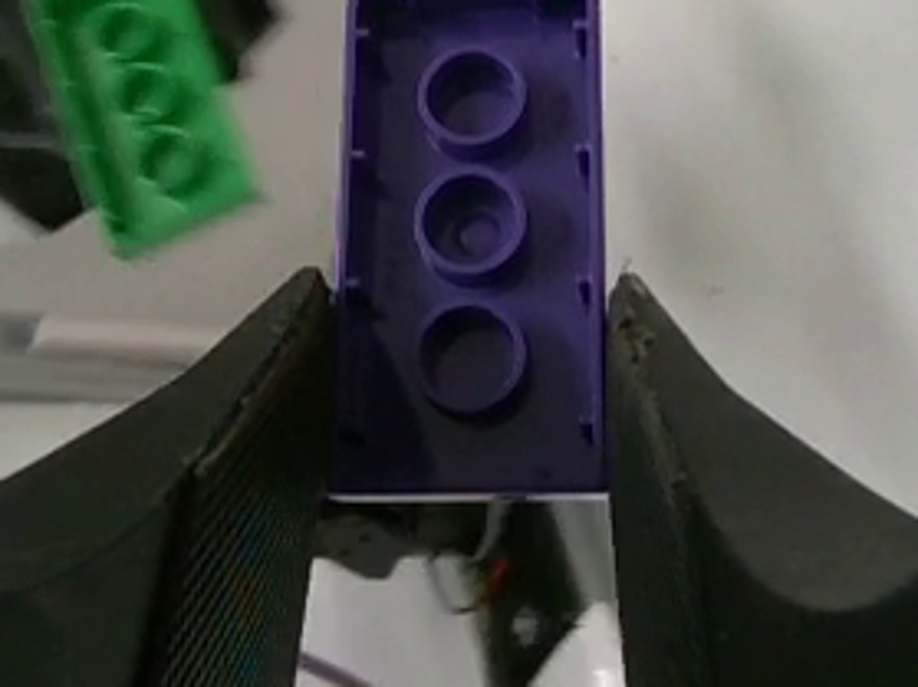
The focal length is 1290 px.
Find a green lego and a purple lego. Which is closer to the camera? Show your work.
Green lego: pixel (146, 103), depth ≈ 26.8 cm
Purple lego: pixel (468, 235), depth ≈ 15.4 cm
Depths: 15.4 < 26.8
Closer to the camera: purple lego
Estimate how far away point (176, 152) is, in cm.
26.1
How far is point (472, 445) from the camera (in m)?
0.148
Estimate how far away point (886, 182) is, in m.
0.494
